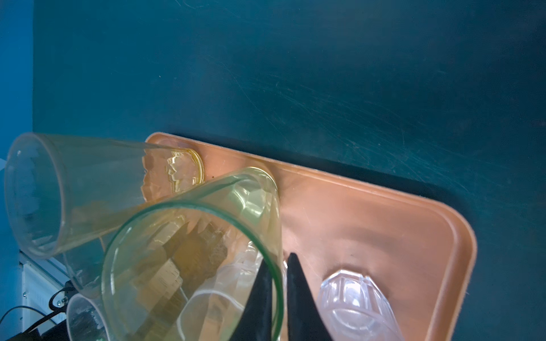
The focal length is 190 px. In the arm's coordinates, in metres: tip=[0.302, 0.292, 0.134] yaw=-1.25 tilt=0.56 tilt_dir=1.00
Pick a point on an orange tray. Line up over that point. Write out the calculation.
Orange tray: pixel (385, 233)
Where the gripper would land: (312, 203)
Error right in the image ≈ 0.069 m
Error up in the image ≈ -0.022 m
Image right, in the arm's axes = (cos(yaw), sin(yaw)) = (cos(-1.25), sin(-1.25)) = (0.315, -0.949)
Image up, in the arm's axes = (-sin(yaw), cos(yaw)) = (0.949, 0.315)
Move = error right × image right + error up × image up = 0.069 × (0.315, -0.949) + (-0.022) × (0.949, 0.315) = (0.001, -0.072) m
Target = tip + move = (0.302, 0.292) + (0.001, -0.072) = (0.303, 0.220) m
Length of the move = √(0.001² + (-0.072)²) = 0.072 m
Lined up to begin with (within 0.02 m)? 0.072 ≥ 0.02, so no
